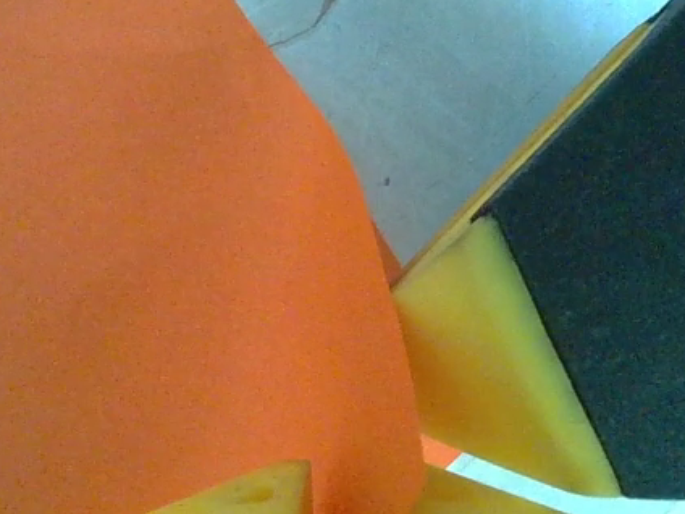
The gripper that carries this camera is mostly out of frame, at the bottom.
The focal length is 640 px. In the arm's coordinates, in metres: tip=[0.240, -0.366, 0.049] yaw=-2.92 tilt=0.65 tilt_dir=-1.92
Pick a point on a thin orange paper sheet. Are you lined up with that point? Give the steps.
Thin orange paper sheet: pixel (112, 304)
Going straight down, the gripper lands at: (346, 494)
Gap right in the image ≈ -0.032 m
Gap up in the image ≈ 0.028 m
Image right, in the arm's axes = (cos(yaw), sin(yaw)) = (cos(-2.92), sin(-2.92)) = (-0.976, -0.220)
Image up, in the arm's axes = (-sin(yaw), cos(yaw)) = (0.220, -0.976)
Move = gap right × image right + gap up × image up = -0.032 × (-0.976, -0.220) + 0.028 × (0.220, -0.976) = (0.037, -0.020) m
Target = tip + move = (0.240, -0.366) + (0.037, -0.020) = (0.277, -0.386) m
Length of the move = √(0.037² + (-0.020)²) = 0.042 m
Lined up (within 0.02 m)? 0.042 ≥ 0.02, so no
